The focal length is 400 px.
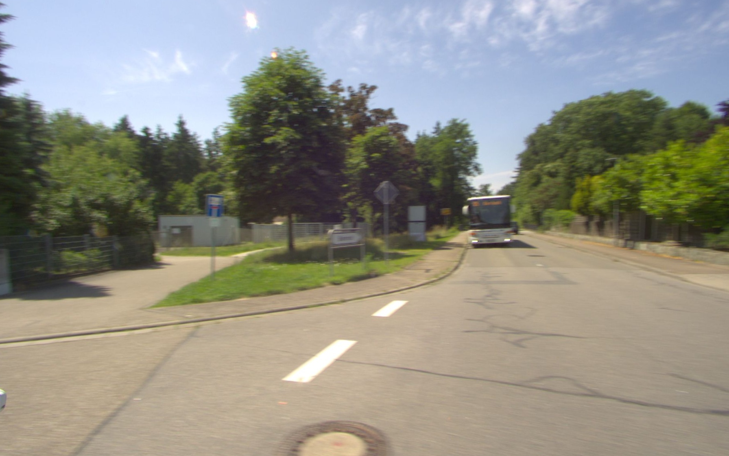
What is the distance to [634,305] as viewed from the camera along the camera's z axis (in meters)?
7.43

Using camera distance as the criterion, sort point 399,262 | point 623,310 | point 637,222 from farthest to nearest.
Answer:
point 637,222 → point 399,262 → point 623,310

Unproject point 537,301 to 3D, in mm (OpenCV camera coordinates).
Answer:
(3364, 1381, 7800)

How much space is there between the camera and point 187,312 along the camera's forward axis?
7.20 m

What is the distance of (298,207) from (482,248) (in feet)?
39.9

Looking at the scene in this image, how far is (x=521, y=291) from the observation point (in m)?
9.18

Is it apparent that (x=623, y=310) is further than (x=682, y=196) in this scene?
No

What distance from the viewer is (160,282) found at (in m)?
12.7

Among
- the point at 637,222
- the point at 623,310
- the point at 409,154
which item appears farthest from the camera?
the point at 409,154

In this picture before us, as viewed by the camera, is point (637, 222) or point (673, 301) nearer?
point (673, 301)

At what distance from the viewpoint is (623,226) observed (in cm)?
2246

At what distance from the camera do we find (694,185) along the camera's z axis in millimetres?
14952

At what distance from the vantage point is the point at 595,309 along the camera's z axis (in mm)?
7027

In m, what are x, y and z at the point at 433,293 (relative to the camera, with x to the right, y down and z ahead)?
(1.57, 1.44, 9.10)

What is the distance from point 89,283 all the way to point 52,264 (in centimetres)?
198

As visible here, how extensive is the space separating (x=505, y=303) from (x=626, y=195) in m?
16.1

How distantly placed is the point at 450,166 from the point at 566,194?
24.9 metres

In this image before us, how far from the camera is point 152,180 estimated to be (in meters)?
65.5

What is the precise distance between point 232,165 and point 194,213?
45.2 meters

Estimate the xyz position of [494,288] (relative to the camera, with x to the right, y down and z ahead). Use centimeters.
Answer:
(314, 142, 971)

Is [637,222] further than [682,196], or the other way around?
[637,222]

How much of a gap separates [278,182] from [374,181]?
686 cm

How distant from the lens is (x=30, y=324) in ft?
21.2
